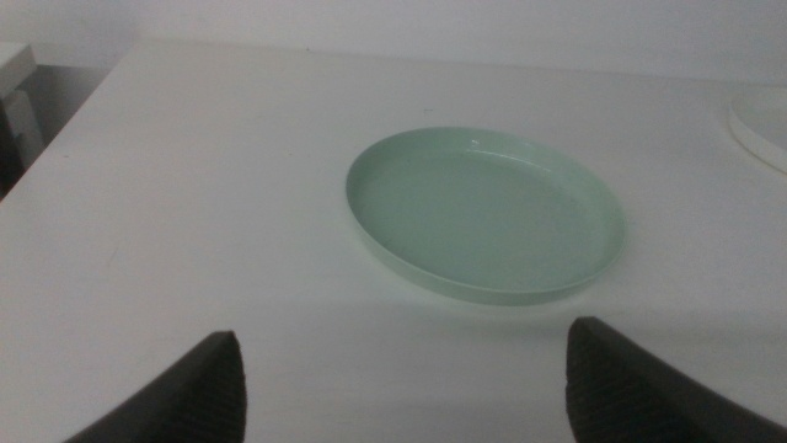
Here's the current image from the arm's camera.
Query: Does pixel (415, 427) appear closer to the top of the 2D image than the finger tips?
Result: No.
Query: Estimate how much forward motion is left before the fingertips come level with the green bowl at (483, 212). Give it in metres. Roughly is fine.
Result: I'd say 0.26 m.
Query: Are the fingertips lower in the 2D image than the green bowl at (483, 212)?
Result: Yes.
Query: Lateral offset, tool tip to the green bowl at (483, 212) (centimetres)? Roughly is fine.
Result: About 6 cm to the right, I think.
